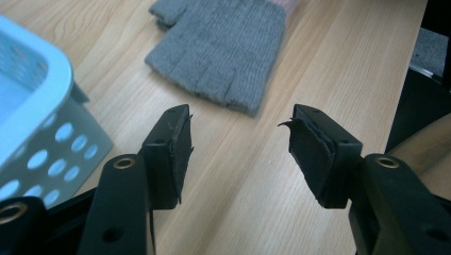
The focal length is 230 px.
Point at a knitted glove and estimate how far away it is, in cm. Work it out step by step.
Location: (213, 55)
Opposite edges: (156, 16), (275, 58)
Size in the image = √((275 − 156)² + (58 − 16)²) = 126 px
True size ≈ 10.8 cm
Depth = focal length × true size ÷ size in the image = 230 × 10.8 ÷ 126 = 19.7 cm
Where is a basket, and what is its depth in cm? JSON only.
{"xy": [55, 142], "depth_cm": 10.4}
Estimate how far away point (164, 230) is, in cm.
14.1
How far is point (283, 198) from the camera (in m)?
0.155
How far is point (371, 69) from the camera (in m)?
0.209
